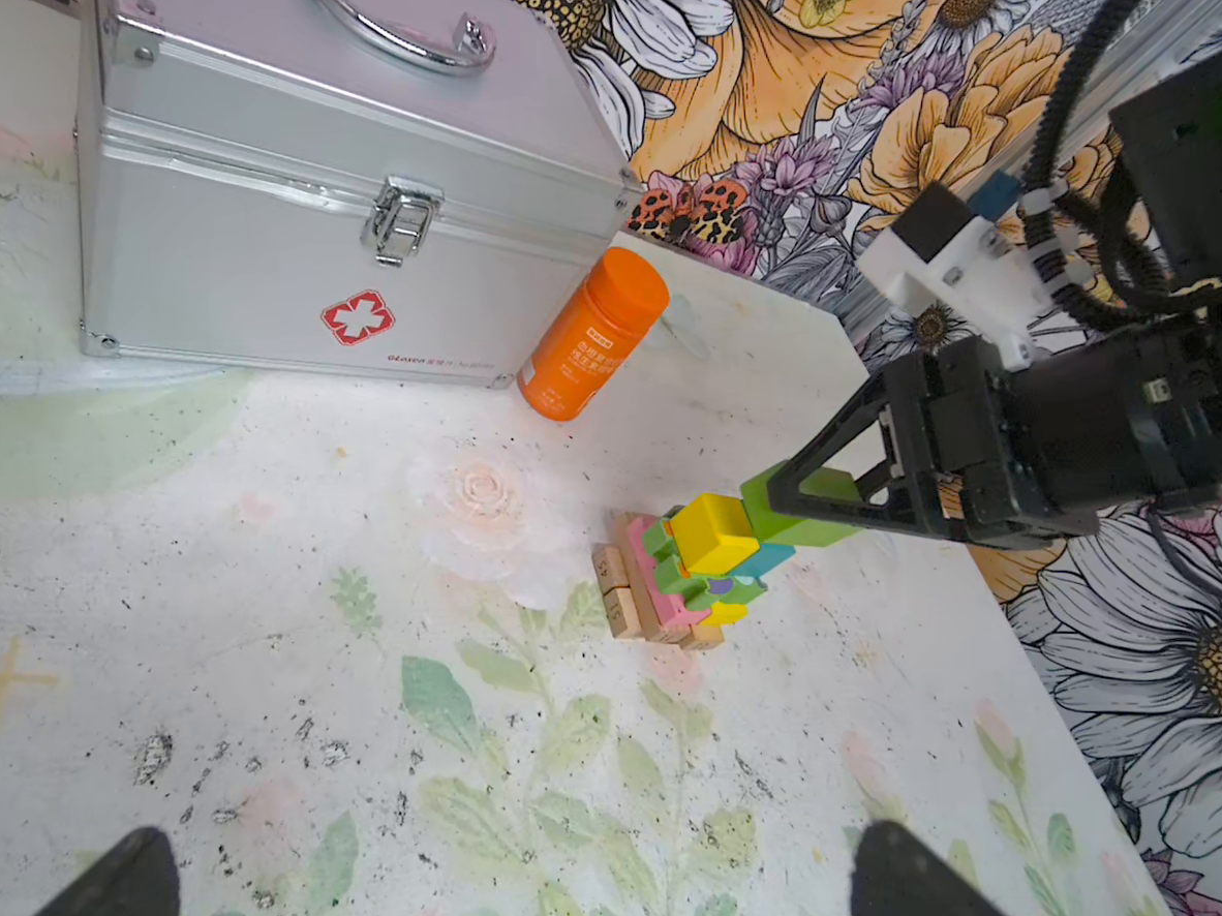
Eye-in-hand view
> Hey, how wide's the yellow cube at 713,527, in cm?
4.0 cm
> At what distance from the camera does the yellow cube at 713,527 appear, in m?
0.369 m
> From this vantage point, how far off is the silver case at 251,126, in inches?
10.8 in
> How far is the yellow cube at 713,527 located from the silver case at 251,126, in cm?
27.5 cm
